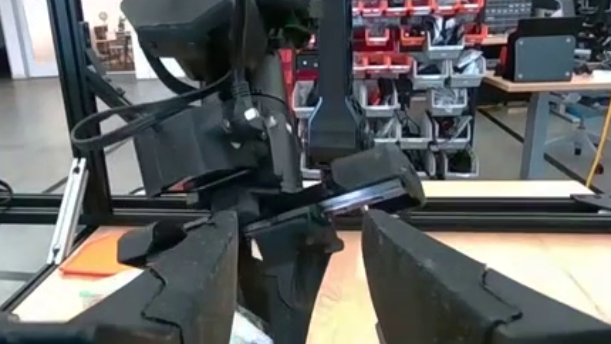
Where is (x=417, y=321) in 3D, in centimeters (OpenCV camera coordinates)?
(1.8, 2.5, 8.1)

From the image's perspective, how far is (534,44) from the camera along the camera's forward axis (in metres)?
2.033

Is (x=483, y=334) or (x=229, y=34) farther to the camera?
(x=229, y=34)

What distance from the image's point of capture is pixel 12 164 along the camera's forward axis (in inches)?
130.38

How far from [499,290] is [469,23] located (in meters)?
2.268

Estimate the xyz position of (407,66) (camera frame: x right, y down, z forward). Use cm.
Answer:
(45.4, -48.4, 213.2)

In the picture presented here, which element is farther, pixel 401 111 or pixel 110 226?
pixel 401 111

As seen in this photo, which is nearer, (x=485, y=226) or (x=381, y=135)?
(x=485, y=226)

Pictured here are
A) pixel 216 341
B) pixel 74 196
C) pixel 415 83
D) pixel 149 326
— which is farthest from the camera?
pixel 415 83

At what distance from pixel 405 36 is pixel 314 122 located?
5.451ft

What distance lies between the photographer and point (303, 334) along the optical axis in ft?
0.791

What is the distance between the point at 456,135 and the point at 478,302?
2290 millimetres

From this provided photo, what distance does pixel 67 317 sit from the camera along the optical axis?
1.519ft

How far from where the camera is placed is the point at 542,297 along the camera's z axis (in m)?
0.070

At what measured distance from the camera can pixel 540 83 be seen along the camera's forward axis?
2.053 meters

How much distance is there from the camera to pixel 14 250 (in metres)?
2.238

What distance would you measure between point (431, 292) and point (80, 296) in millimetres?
517

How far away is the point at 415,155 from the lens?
2293 millimetres

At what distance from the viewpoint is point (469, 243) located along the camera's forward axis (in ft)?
1.989

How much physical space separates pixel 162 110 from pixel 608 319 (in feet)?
1.524

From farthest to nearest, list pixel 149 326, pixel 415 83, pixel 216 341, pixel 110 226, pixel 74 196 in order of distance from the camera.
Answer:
pixel 415 83
pixel 110 226
pixel 74 196
pixel 216 341
pixel 149 326

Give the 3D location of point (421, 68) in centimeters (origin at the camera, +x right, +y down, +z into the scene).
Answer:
(52.1, -47.4, 215.0)

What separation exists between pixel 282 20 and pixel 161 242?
15.4cm
